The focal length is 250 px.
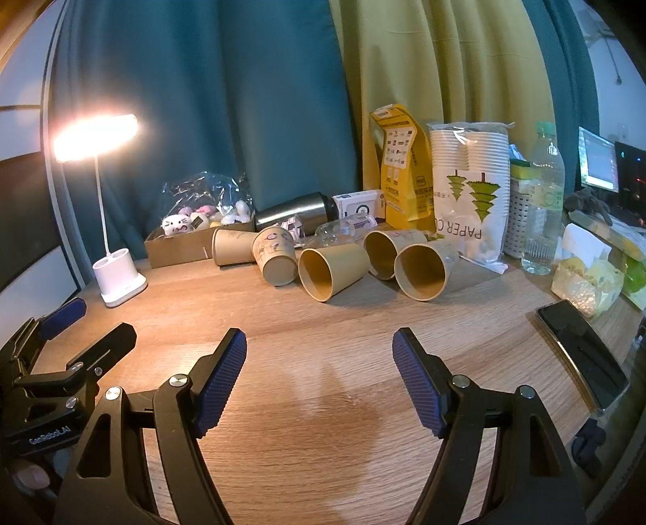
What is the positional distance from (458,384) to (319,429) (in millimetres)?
143

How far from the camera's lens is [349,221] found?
0.436m

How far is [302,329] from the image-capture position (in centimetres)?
28.7

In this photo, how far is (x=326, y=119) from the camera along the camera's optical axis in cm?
48.9

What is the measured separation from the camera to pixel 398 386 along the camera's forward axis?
0.197 m

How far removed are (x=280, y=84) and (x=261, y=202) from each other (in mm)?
280

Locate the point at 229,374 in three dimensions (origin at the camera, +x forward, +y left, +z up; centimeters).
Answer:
(9.1, 3.7, -4.5)

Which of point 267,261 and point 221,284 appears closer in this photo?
point 267,261

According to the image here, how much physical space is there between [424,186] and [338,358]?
1.198 ft

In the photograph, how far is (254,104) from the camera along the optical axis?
436 millimetres

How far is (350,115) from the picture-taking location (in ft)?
1.679

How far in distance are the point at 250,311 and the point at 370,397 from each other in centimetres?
20.2

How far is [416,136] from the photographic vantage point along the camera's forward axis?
389 millimetres

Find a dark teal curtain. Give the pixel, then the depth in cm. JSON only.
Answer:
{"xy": [202, 101], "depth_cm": 44.8}

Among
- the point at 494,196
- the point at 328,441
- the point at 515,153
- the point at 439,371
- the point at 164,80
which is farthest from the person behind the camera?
the point at 164,80

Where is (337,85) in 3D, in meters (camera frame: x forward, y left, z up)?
(0.466, -0.041, 0.418)

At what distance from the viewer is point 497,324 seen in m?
0.234

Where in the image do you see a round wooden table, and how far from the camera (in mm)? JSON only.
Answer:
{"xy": [323, 404], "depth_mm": 192}

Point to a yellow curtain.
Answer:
[436,60]

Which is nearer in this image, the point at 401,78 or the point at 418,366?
the point at 418,366
